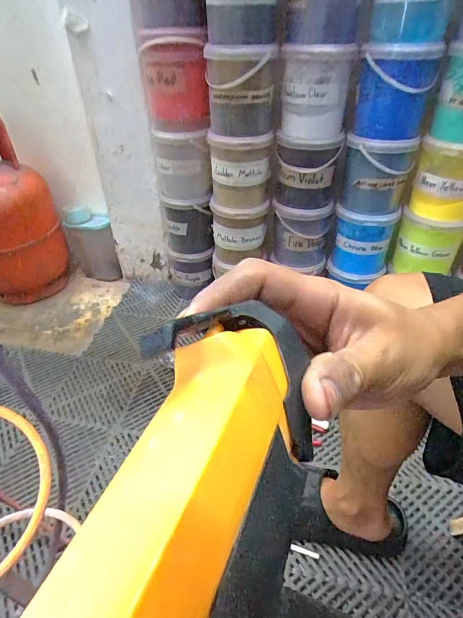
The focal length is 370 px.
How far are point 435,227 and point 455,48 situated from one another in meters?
0.354

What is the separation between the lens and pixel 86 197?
127.3cm

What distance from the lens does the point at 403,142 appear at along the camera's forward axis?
2.613ft

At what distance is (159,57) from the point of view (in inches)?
34.29

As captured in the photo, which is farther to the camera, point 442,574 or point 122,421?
point 122,421

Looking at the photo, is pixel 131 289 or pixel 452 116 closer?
pixel 452 116

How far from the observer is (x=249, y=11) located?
33.16 inches

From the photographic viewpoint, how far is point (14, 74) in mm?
1106

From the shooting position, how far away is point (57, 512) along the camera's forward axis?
0.403 meters

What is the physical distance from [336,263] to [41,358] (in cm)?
83.2

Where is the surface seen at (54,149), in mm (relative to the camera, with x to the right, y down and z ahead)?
(-552, -496, 1164)

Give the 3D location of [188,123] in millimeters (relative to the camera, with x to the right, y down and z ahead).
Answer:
(-109, -472, 948)

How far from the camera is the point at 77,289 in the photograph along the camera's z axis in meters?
1.296

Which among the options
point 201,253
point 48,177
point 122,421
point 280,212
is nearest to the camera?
point 122,421

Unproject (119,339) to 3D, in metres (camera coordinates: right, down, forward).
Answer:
(-0.320, 0.086, 1.067)

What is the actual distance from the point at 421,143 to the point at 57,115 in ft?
3.188

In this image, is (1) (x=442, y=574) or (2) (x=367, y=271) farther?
(2) (x=367, y=271)

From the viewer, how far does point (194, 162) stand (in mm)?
954

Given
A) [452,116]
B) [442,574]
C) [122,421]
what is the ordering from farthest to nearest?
1. [122,421]
2. [452,116]
3. [442,574]

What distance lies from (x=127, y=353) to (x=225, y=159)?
563 millimetres

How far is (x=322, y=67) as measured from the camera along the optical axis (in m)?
0.749

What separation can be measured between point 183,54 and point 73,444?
2.999ft

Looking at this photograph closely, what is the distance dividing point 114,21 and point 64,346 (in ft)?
2.677
